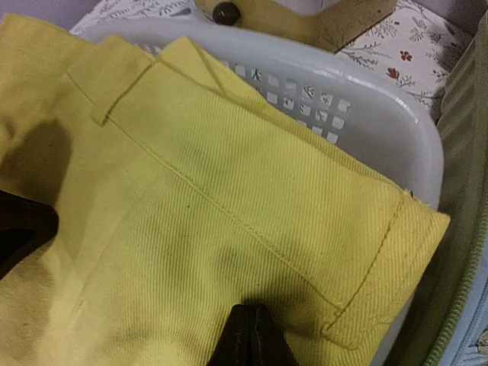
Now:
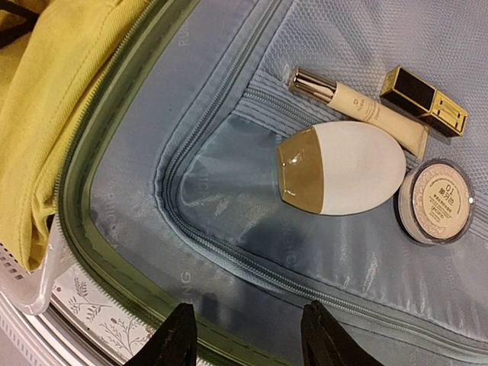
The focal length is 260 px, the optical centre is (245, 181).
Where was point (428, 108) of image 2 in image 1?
out of view
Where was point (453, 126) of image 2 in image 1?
out of view
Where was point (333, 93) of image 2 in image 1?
out of view
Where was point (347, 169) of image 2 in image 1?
out of view
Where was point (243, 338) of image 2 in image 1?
moved
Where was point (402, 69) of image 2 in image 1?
out of view
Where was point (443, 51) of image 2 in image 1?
out of view
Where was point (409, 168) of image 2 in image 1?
out of view
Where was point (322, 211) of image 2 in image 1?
out of view
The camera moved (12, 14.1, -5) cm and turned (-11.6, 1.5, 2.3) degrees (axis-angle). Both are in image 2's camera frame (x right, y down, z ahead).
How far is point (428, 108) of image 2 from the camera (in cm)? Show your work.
Match in image 1: out of view, so can't triangulate
Depth by eye ~ 15.5 cm
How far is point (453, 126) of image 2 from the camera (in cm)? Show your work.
Match in image 1: out of view, so can't triangulate
Depth by eye ~ 15.4 cm
